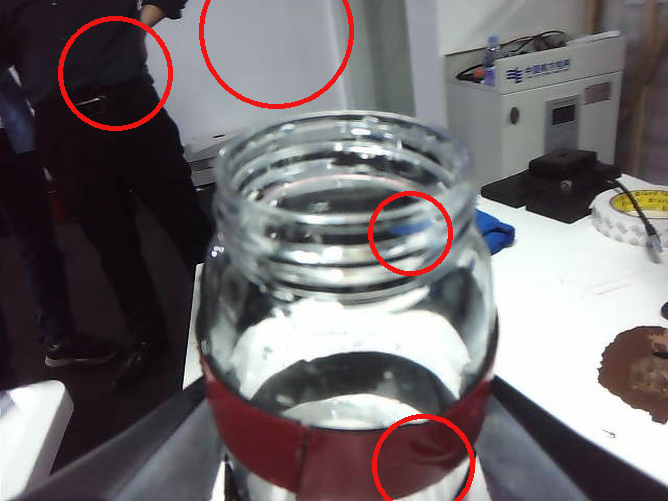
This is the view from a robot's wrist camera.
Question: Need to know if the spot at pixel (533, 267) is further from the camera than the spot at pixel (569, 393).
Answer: yes

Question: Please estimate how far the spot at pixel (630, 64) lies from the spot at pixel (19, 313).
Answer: The 3D distance between the spot at pixel (630, 64) and the spot at pixel (19, 313) comes to 274.8 centimetres.

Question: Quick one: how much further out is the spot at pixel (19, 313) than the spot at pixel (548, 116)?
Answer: The extra depth of the spot at pixel (19, 313) over the spot at pixel (548, 116) is 41.9 centimetres.

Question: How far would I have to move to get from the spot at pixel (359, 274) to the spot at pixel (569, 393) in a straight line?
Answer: The spot at pixel (359, 274) and the spot at pixel (569, 393) are 33.4 centimetres apart.

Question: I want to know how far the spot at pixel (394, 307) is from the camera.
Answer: The depth of the spot at pixel (394, 307) is 8.0 centimetres.

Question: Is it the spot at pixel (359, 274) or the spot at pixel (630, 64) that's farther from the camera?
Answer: Comparing the spot at pixel (630, 64) and the spot at pixel (359, 274), the more distant object is the spot at pixel (630, 64).

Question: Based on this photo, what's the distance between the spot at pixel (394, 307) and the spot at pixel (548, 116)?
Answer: The distance of the spot at pixel (394, 307) from the spot at pixel (548, 116) is about 185.4 centimetres.

